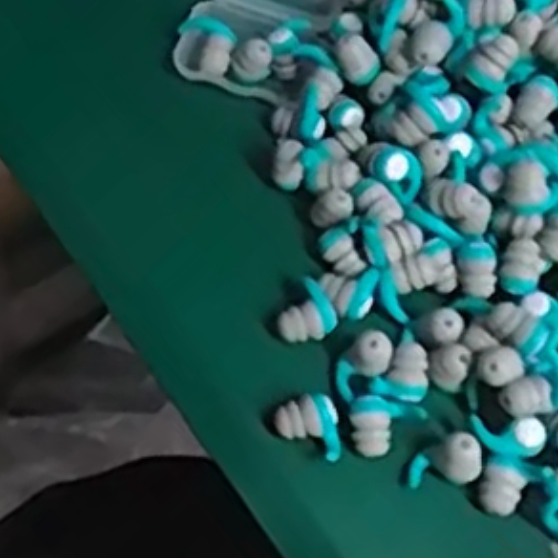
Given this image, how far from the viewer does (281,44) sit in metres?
0.408

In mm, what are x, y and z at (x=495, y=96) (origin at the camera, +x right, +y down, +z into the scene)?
(77, -65, 398)

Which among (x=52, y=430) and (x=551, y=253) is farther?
(x=52, y=430)

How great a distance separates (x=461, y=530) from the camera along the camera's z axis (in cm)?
35.2

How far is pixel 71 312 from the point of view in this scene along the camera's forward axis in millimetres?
1013

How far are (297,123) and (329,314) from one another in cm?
7.5

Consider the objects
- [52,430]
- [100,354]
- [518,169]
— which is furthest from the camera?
[100,354]

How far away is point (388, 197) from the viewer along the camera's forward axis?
1.244 feet

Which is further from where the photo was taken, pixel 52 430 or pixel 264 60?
pixel 52 430

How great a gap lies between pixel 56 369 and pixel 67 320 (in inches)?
2.33

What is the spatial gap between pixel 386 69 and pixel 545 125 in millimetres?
60

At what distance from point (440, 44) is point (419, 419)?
0.132m

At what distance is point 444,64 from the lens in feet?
1.316

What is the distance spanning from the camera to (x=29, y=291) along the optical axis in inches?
37.78

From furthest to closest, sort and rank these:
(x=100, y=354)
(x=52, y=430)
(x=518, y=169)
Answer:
1. (x=100, y=354)
2. (x=52, y=430)
3. (x=518, y=169)

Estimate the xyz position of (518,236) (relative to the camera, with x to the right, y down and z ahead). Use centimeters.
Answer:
(8.2, -1.5, 38.6)

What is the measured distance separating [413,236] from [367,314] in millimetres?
31

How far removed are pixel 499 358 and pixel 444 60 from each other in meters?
0.113

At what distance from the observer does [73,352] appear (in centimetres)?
104.4

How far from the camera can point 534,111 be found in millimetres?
399

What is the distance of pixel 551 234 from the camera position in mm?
384

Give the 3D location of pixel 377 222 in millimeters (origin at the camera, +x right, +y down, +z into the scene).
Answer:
(33, -19, 378)
